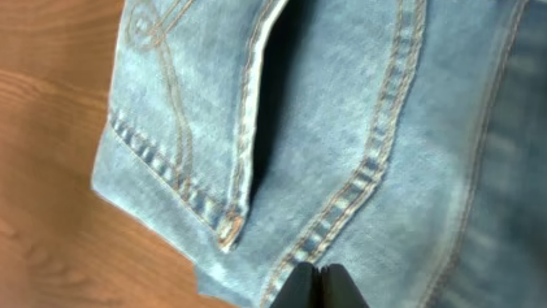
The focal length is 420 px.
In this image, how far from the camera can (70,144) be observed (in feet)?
1.24

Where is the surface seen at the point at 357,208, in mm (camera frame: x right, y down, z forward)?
(38, 24, 187)

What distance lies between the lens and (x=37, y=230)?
437mm

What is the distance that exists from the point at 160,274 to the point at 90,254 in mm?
94

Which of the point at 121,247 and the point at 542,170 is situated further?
the point at 121,247

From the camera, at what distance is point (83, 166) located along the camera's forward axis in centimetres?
36.8

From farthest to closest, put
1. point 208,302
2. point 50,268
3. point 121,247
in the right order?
point 50,268
point 121,247
point 208,302

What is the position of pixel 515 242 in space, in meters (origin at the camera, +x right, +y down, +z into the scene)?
(0.096, 0.035, 0.160)

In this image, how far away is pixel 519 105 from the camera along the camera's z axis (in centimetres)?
15.2

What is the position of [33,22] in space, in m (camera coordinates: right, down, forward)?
(-0.213, -0.118, 0.393)

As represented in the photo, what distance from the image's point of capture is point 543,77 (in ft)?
0.48

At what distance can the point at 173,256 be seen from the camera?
0.31 m

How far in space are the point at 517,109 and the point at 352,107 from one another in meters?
0.07

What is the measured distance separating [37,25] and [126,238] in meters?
0.21

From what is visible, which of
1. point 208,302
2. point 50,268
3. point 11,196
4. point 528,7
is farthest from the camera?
point 11,196

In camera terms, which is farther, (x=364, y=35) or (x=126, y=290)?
(x=126, y=290)

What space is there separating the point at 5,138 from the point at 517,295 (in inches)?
18.82

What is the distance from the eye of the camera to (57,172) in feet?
1.31

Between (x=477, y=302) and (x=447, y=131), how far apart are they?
7.2 centimetres

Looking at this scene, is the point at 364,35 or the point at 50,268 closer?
the point at 364,35

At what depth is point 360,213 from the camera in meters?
0.19

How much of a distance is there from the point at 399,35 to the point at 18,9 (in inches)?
15.07

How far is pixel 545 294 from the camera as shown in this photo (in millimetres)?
158
